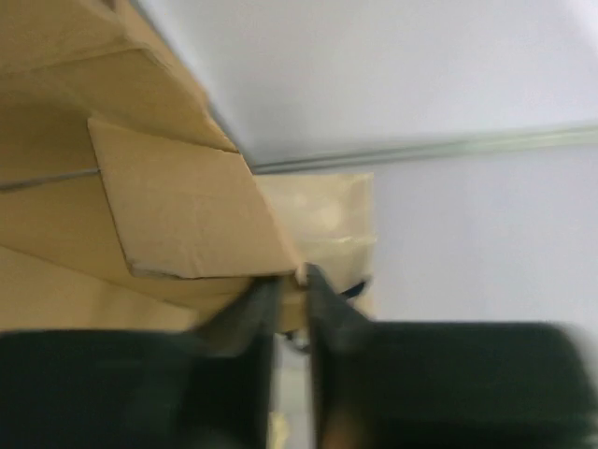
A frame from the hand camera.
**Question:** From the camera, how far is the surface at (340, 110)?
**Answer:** 0.739 m.

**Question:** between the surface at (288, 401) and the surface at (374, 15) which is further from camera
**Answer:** The surface at (288, 401).

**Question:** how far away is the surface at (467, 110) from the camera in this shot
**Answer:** 0.749 m.

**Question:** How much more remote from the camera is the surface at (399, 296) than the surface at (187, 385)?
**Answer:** 0.780 m.

